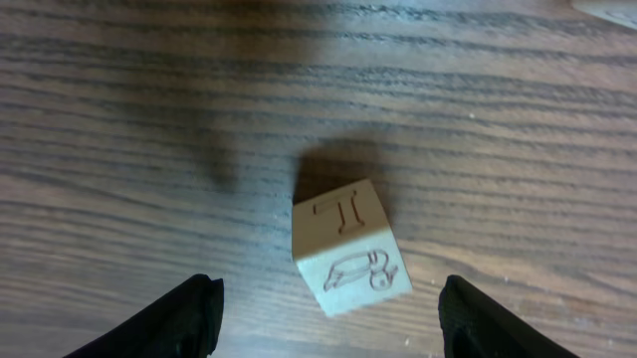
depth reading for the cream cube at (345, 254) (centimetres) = 10
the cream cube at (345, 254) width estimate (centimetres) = 3
